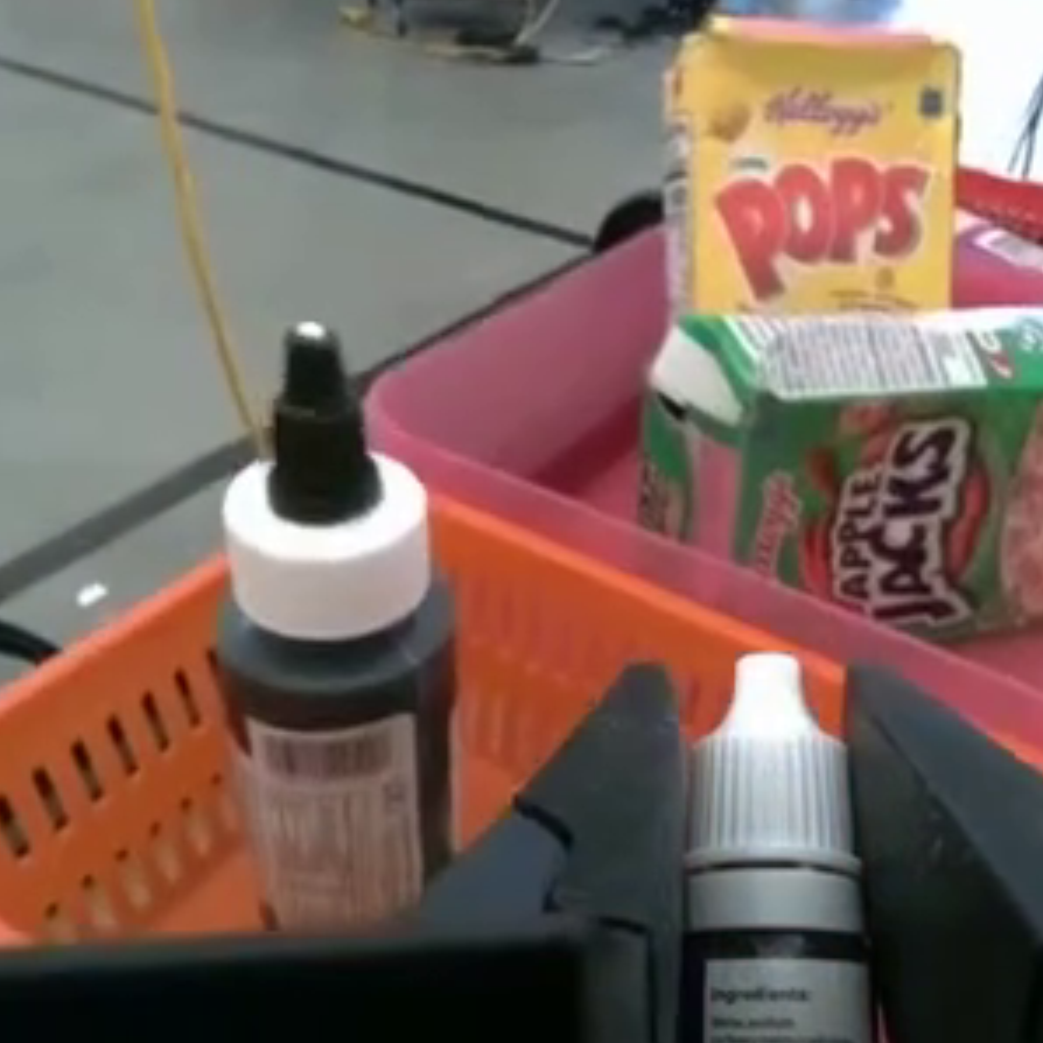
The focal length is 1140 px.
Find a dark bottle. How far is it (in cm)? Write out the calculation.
Position in the image: (337, 624)
Edge pixels: (218, 628), (453, 628)
Apparent span = 453 - 218 = 235 px
Actual span ≈ 3.3 cm
Distance from the camera = focal length · actual span / apparent span = 1140 · 3.3 / 235 = 16.0 cm
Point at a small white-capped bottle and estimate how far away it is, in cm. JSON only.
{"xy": [778, 1006], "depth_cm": 8.3}
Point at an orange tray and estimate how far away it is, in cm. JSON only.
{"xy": [40, 824], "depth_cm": 18.1}
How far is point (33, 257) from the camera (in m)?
2.351
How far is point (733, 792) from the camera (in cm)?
9.2
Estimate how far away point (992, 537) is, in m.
0.271
